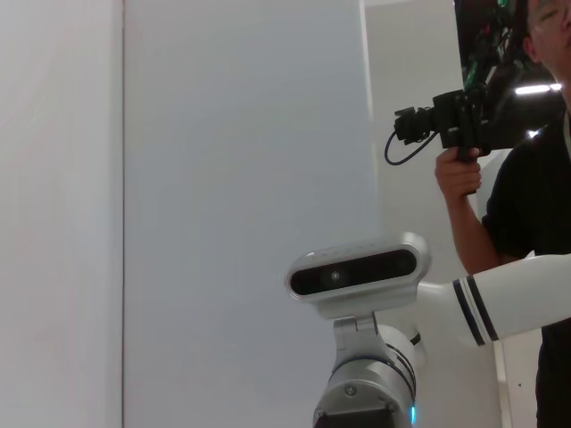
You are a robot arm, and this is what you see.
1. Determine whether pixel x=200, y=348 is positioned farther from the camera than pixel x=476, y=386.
no
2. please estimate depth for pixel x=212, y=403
~76.4 centimetres
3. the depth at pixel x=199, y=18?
~90.3 centimetres
